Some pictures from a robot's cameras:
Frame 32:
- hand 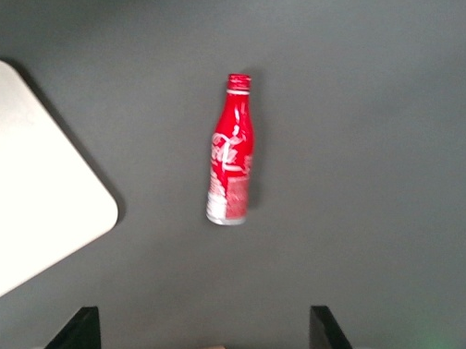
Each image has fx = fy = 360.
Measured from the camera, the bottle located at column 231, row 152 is 43.1 centimeters away.
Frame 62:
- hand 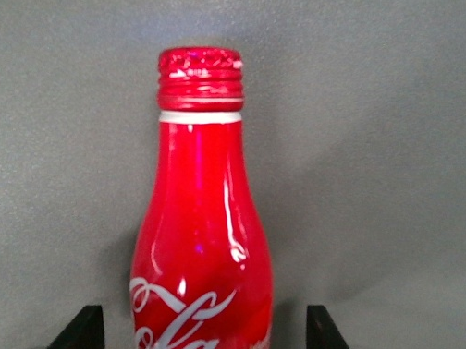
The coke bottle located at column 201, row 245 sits 10.5 centimeters from the camera.
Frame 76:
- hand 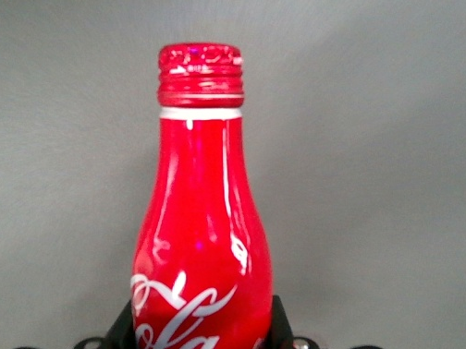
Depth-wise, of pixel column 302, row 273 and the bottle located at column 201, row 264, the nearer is the bottle located at column 201, row 264.
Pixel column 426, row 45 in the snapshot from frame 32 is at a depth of 45.3 centimeters.
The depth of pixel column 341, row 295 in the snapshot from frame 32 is 54.9 centimeters.
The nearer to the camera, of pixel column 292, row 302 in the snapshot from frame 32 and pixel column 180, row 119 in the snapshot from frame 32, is pixel column 180, row 119 in the snapshot from frame 32.
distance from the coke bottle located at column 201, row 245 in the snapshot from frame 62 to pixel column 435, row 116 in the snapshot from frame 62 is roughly 11.6 centimeters
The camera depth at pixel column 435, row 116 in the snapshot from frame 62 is 15.3 centimeters.
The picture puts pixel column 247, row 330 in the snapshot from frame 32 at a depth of 56.2 centimeters.
